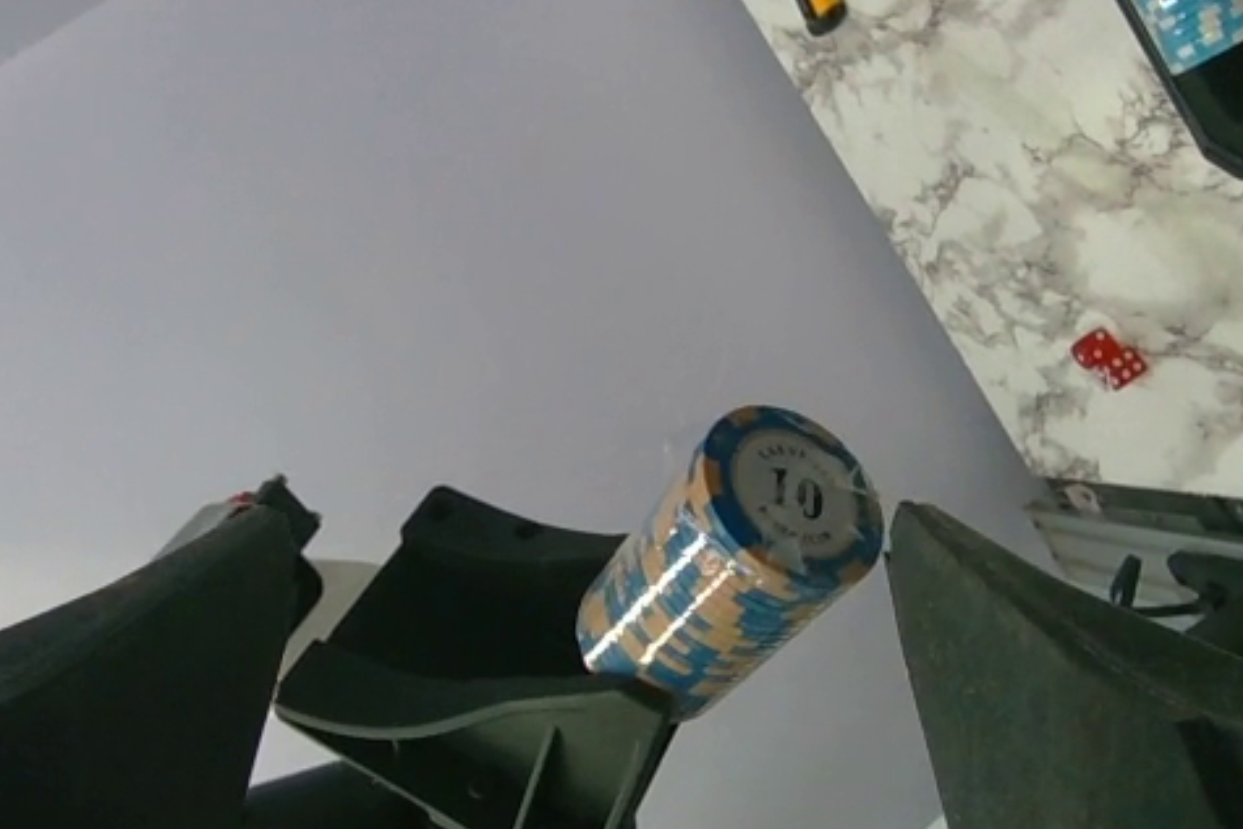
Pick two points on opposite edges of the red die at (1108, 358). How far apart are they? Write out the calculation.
Physical size ≈ 3.5 cm
Edges: (1082, 337), (1133, 378)
Size in the image = sqrt((1133 - 1082)^2 + (378 - 337)^2) = 65 px
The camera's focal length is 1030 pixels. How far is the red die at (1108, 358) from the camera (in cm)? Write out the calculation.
Distance from the camera = focal length * physical size / size in the image = 1030 * 3.5 / 65 = 55.5 cm
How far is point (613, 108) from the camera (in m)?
0.829
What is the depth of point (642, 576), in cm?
20.7
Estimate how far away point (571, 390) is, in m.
0.816
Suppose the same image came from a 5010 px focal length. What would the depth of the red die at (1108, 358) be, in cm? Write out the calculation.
Distance from the camera = focal length * physical size / size in the image = 5010 * 3.5 / 65 = 269.8 cm
